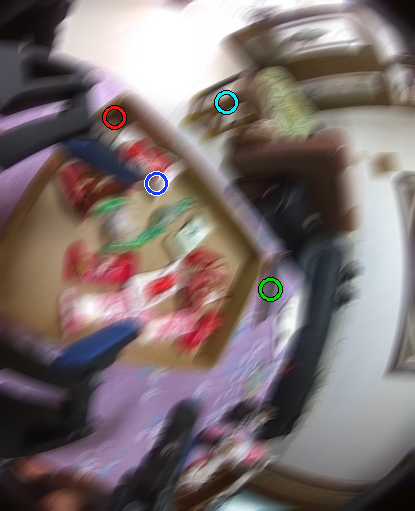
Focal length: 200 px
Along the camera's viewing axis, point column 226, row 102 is 0.878 metres out.
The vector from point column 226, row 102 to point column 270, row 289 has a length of 1.057 metres.
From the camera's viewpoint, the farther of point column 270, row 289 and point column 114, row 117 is point column 270, row 289.
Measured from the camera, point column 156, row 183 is 0.182 metres away.
